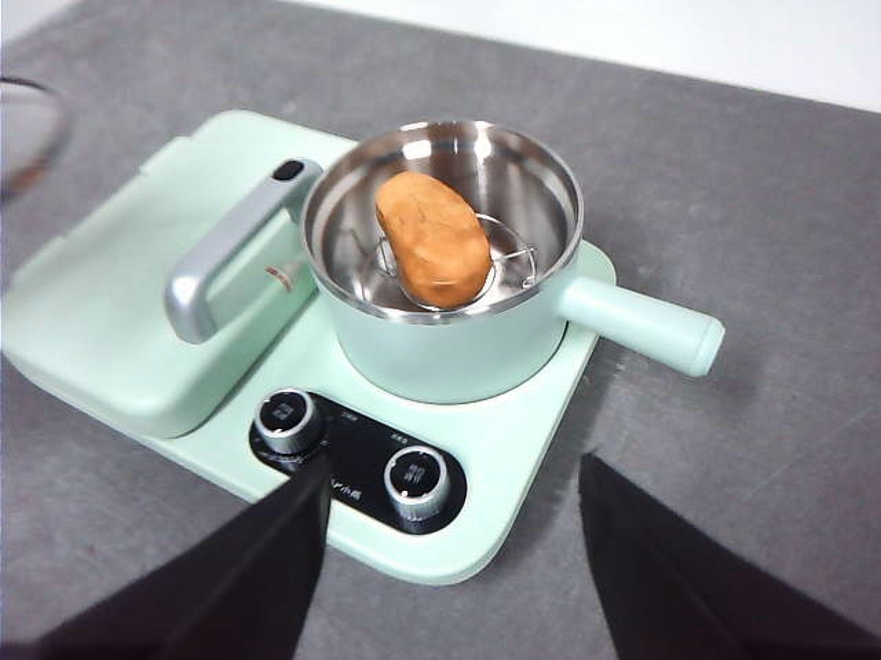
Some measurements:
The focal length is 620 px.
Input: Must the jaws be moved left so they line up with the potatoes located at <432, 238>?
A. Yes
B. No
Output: A.
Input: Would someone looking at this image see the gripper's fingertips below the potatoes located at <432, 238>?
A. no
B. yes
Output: B.
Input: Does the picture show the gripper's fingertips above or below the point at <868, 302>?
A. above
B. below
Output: B.
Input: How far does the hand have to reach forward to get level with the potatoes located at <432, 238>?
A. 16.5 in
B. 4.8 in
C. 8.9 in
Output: C.
